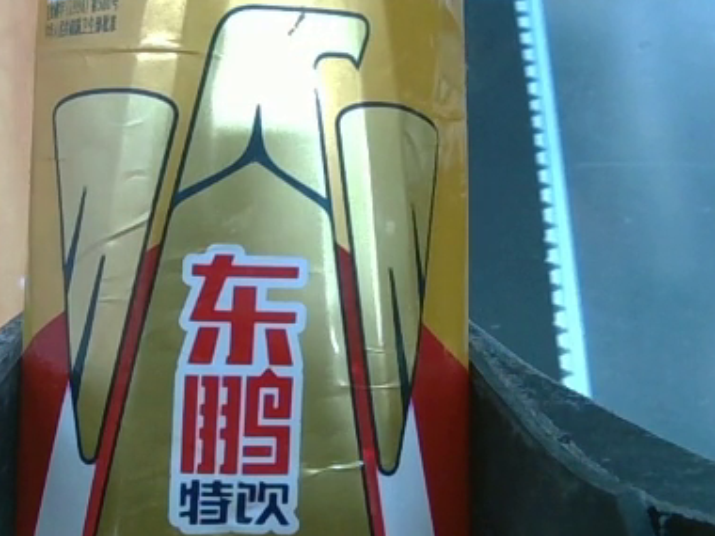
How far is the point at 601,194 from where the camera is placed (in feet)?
1.447

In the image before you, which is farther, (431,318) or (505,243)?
(505,243)

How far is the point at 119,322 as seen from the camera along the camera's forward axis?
0.091 meters

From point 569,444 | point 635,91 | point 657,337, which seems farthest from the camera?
point 635,91

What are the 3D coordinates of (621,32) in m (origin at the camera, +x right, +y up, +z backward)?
(0.149, 0.135, -0.478)

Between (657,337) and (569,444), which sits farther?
(657,337)

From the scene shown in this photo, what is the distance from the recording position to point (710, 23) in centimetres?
48.9

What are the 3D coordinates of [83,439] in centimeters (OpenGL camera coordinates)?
(-3.1, -2.0, -9.1)

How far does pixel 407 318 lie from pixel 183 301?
2.7 centimetres

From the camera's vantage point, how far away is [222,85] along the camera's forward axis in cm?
9.1

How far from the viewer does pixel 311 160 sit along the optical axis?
0.093m

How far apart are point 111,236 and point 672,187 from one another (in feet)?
1.338

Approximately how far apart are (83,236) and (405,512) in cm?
5.0

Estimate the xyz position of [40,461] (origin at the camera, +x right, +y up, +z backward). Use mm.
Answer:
(-38, -23, -95)

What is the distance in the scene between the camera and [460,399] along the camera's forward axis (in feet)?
0.357

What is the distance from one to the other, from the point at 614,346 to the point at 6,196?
1.016ft

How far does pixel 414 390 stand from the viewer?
0.329 feet

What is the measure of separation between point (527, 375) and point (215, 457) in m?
0.046

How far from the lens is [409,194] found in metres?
0.100

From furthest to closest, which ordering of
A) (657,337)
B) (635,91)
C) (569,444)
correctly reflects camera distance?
(635,91)
(657,337)
(569,444)

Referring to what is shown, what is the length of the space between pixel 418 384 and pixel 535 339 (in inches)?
12.51

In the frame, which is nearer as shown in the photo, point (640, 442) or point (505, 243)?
point (640, 442)

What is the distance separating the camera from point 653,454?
0.090 metres
